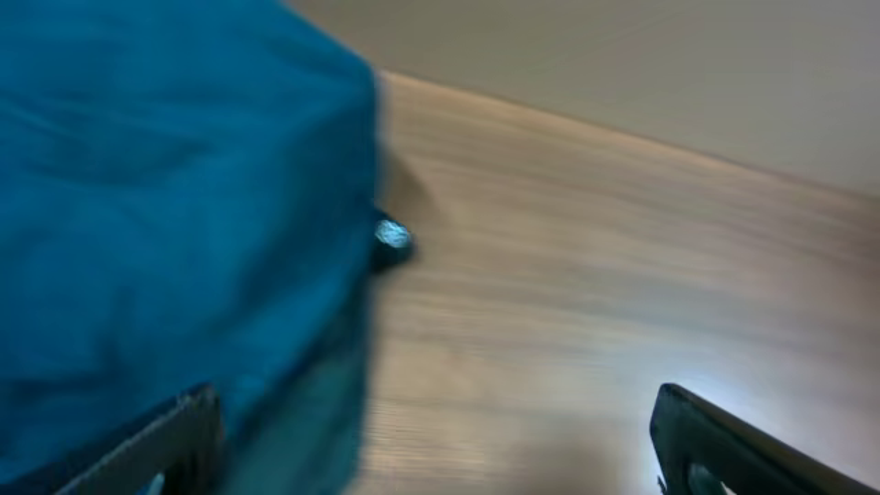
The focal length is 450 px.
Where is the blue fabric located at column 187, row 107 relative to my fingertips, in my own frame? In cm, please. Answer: left: 13.6, up: 3.5, forward: 17.6
